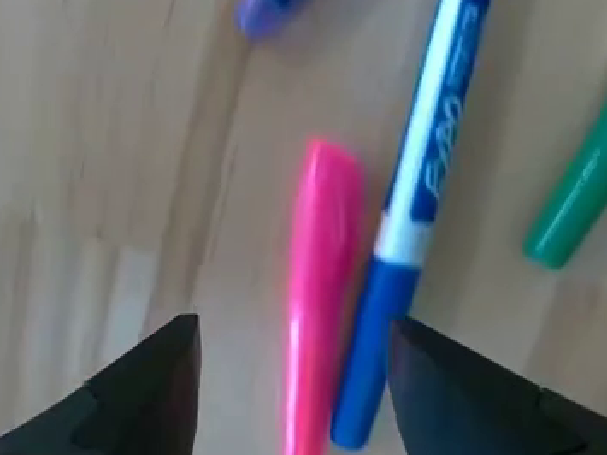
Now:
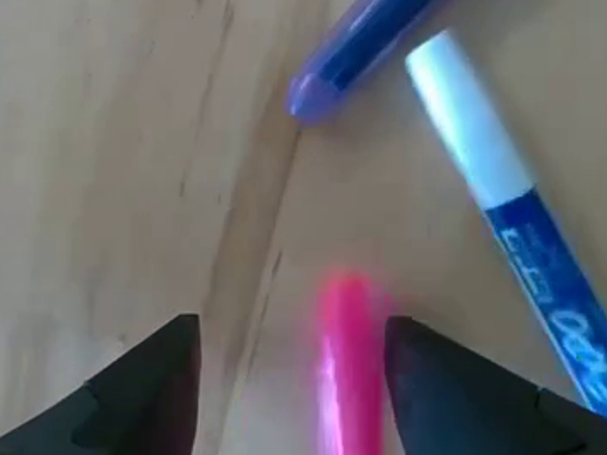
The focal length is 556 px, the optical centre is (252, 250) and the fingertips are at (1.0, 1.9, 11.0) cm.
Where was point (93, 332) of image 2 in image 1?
[72, 232]
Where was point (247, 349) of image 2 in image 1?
[210, 237]
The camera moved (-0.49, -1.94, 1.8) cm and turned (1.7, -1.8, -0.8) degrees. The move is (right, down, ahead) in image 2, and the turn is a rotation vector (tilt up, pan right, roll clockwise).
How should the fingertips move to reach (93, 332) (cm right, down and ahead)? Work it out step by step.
Same point in image 1: (72, 232)
Lens distortion: small
With the camera's turn undone = (72, 232) rotated by (-1.7, 1.8, 0.8) degrees = (91, 246)
Disparity in y = 246 − 332 = -86 px
Pixels from centre = 246 − 250 = -4 px
Depth = (focal length × move down − pixels from centre × move ahead) / disparity = (556 × (-1.94) − (-4) × 1.8) / (-86) = (-1078.64 − (-7.2)) / (-86) = -1071.44 / (-86) = 12.5 cm
Right of the camera = (x − centre x) × depth / focal length = (93 − 252) × 12.5 / 556 = -3.6 cm
Down from the camera = (y − centre y) × depth / focal length = (332 − 250) × 12.5 / 556 = 1.8 cm
From the fingertips = (right, down, depth) − fingertips = (-3.6, 1.8, 12.5) − (1.0, 1.9, 11.0) = (-4.6, -0.1, 1.5) cm
Would closing now pinch that exact spot? maybe
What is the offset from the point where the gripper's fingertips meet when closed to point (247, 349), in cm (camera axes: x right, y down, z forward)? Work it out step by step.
Same point in image 1: (210, 237)
Lens distortion: small
With the camera's turn undone = (210, 237) rotated by (-1.7, 1.8, 0.8) degrees = (228, 253)
Disparity in y = 253 − 349 = -96 px
Pixels from centre = 253 − 250 = 3 px
Depth = (focal length × move down − pixels from centre × move ahead) / disparity = (556 × (-1.94) − 3 × 1.8) / (-96) = (-1078.64 − 5.4) / (-96) = -1084.04 / (-96) = 11.3 cm
Right of the camera = (x − centre x) × depth / focal length = (247 − 252) × 11.3 / 556 = -0.1 cm
Down from the camera = (y − centre y) × depth / focal length = (349 − 250) × 11.3 / 556 = 2.0 cm
From the fingertips = (right, down, depth) − fingertips = (-0.1, 2.0, 11.3) − (1.0, 1.9, 11.0) = (-1.1, 0.1, 0.3) cm
Would closing now pinch that exact spot? yes
